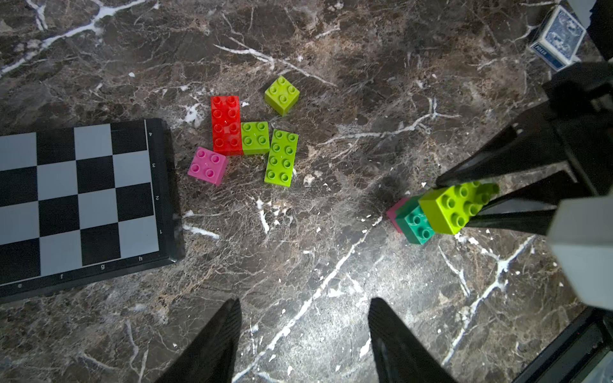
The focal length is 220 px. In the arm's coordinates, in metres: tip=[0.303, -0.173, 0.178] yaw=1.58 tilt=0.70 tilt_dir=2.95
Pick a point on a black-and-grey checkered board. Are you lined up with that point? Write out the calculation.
Black-and-grey checkered board: pixel (83, 199)
Where the gripper would land if lowered vertically: (278, 263)
Offset right in the image ≈ -0.187 m
Offset up in the image ≈ 0.062 m
Image right, in the arm's axes = (cos(yaw), sin(yaw)) = (cos(1.58), sin(1.58)) = (-0.009, 1.000)
Image up, in the arm's axes = (-sin(yaw), cos(yaw)) = (-1.000, -0.009)
Move = offset right · image right + offset up · image up = -0.187 · (-0.009, 1.000) + 0.062 · (-1.000, -0.009) = (-0.060, -0.188) m
Target = tip + move = (0.303, -0.173) + (-0.060, -0.188) = (0.243, -0.361) m
Length of the move = √((-0.060)² + (-0.188)²) = 0.197 m
Lined up (within 0.02 m)? 0.197 ≥ 0.02, so no
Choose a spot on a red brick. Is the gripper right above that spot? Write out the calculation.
Red brick: pixel (226, 124)
Where the gripper would land if lowered vertically: (278, 263)
Offset right in the image ≈ -0.065 m
Offset up in the image ≈ 0.147 m
Image right, in the arm's axes = (cos(yaw), sin(yaw)) = (cos(1.58), sin(1.58)) = (-0.009, 1.000)
Image up, in the arm's axes = (-sin(yaw), cos(yaw)) = (-1.000, -0.009)
Move = offset right · image right + offset up · image up = -0.065 · (-0.009, 1.000) + 0.147 · (-1.000, -0.009) = (-0.146, -0.066) m
Target = tip + move = (0.303, -0.173) + (-0.146, -0.066) = (0.157, -0.239) m
Length of the move = √((-0.146)² + (-0.066)²) = 0.160 m
Lined up (within 0.02 m)? 0.160 ≥ 0.02, so no
